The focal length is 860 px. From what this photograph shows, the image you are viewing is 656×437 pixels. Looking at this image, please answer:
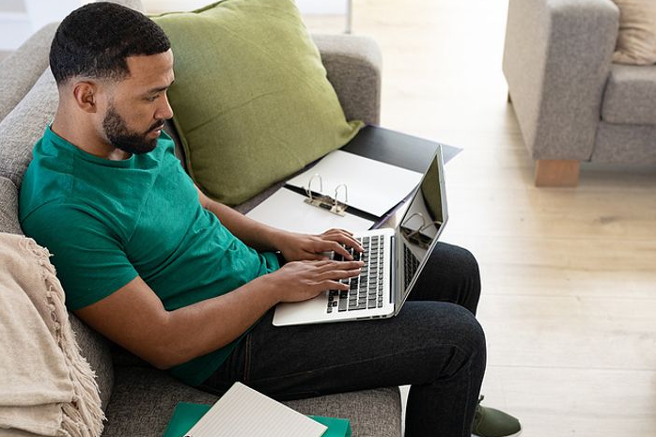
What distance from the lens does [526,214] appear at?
2807 mm

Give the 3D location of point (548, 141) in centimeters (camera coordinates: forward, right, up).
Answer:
(285, 74, 26)

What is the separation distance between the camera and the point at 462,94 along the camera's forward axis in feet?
11.9

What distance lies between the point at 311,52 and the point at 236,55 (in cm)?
25

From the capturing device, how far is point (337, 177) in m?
2.12

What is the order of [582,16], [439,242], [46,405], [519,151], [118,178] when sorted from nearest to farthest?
[46,405], [118,178], [439,242], [582,16], [519,151]

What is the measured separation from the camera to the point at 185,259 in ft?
5.09

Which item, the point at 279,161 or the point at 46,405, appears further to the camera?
the point at 279,161

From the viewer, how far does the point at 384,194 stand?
6.71 feet

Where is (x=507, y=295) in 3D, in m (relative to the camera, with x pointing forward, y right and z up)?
(2.42, 0.51, -0.22)

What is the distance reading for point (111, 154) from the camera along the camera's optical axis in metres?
1.49

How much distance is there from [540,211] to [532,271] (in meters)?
0.36

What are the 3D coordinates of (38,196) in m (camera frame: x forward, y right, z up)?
(1.41, -0.47, 0.03)

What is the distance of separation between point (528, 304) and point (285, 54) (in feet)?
3.16

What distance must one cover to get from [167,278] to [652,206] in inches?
75.4

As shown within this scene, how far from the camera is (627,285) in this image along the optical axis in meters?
2.47

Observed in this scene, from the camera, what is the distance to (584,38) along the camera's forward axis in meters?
2.67

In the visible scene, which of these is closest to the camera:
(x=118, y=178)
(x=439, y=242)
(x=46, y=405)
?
(x=46, y=405)

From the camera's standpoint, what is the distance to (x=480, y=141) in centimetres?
325

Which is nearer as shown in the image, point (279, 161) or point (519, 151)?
point (279, 161)

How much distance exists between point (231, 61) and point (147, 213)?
65cm

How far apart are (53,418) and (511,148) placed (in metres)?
2.33

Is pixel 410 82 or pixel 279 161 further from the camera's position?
pixel 410 82
